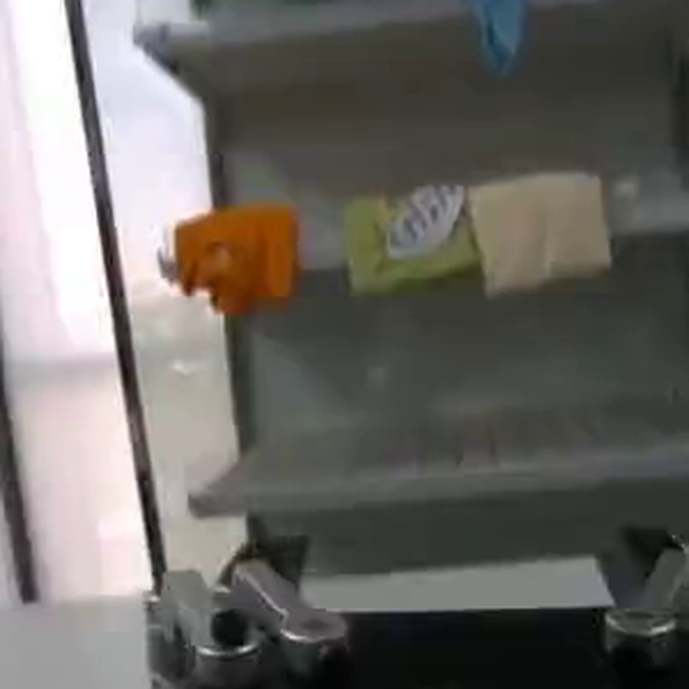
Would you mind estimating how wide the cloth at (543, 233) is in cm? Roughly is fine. Around 19 cm
